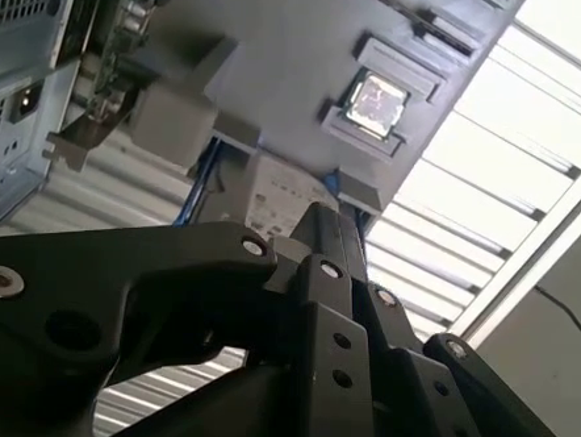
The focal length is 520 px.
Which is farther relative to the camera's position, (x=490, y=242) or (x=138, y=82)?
(x=490, y=242)

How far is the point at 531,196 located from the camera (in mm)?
383

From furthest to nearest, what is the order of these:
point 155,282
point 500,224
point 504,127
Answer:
1. point 500,224
2. point 504,127
3. point 155,282

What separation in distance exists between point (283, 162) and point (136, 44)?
12.1cm

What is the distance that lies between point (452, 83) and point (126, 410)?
1.356 feet

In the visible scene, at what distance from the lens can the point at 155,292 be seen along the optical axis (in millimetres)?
90

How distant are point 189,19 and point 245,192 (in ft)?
0.382

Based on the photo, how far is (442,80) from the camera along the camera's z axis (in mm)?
334

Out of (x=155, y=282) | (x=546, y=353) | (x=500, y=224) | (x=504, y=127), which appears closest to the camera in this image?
(x=155, y=282)

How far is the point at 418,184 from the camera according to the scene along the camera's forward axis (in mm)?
381

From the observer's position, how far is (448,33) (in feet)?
0.996

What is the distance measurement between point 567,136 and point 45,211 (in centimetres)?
38.8

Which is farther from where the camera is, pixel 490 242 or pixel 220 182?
pixel 490 242

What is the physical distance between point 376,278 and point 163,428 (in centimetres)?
36.7

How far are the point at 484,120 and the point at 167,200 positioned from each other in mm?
236

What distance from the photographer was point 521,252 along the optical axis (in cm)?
40.5

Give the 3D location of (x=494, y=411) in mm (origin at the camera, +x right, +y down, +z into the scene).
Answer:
(40, 37, 97)

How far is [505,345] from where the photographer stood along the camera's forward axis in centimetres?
147.7

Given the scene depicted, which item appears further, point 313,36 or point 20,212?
point 20,212

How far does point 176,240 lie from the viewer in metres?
0.100

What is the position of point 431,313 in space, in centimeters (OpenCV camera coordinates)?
(12.1, 8.2, 43.8)

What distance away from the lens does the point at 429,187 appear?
38.2 centimetres

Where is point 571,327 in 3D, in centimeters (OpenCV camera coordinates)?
(80.4, 31.0, 143.9)
